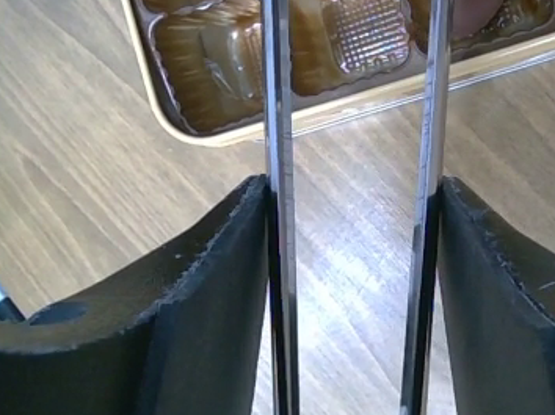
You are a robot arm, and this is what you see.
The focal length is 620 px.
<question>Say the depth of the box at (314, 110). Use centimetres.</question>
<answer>19.1</answer>
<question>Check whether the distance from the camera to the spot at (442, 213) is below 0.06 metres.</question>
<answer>No.</answer>
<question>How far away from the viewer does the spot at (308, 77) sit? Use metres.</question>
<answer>0.222</answer>
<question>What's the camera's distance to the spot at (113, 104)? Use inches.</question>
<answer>11.1</answer>
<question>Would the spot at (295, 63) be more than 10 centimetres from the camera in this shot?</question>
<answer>Yes.</answer>
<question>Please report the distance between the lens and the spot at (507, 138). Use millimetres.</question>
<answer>223</answer>
